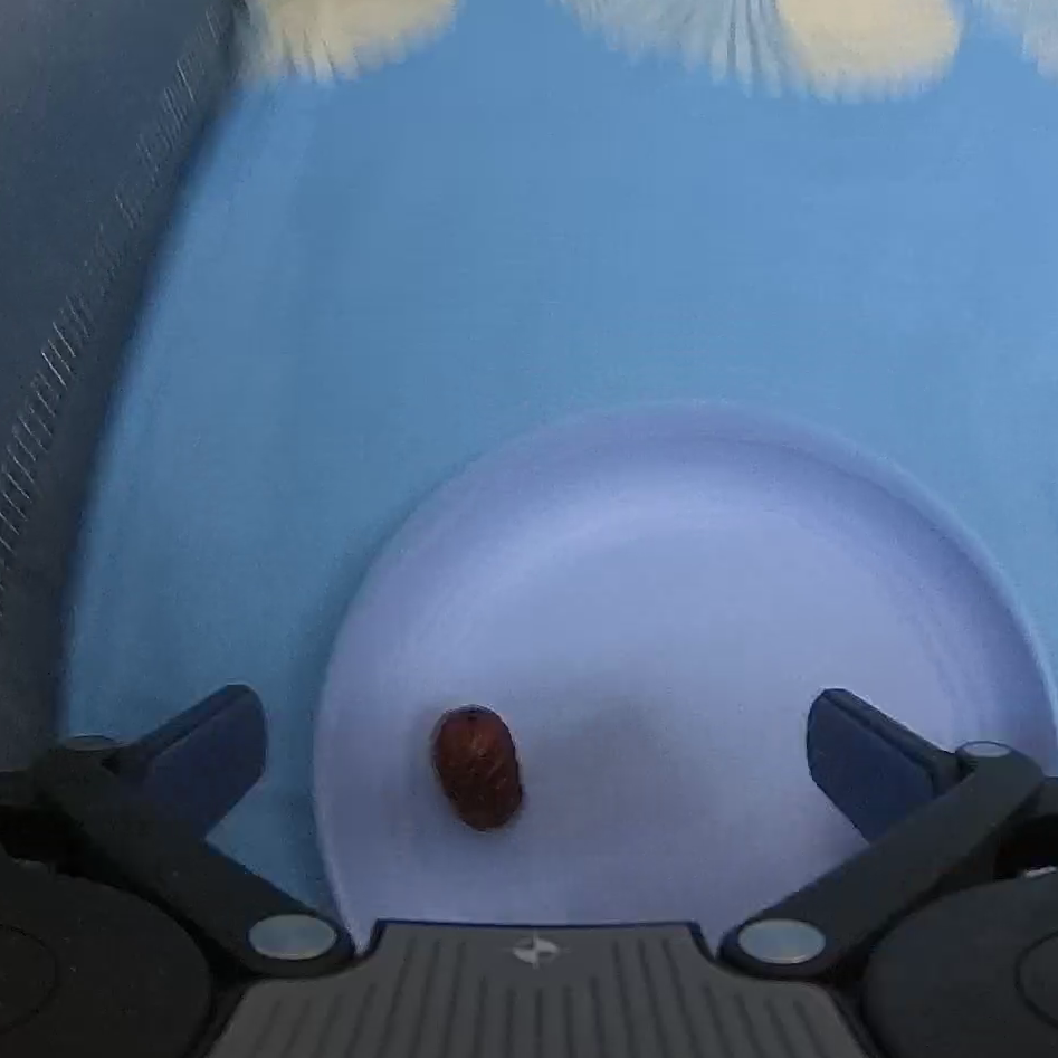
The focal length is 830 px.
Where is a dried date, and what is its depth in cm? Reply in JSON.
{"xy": [475, 768], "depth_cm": 19.1}
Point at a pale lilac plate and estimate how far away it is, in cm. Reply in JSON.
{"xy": [791, 464], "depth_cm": 24.4}
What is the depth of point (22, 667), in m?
0.20
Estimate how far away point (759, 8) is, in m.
0.40
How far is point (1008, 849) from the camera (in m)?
0.08
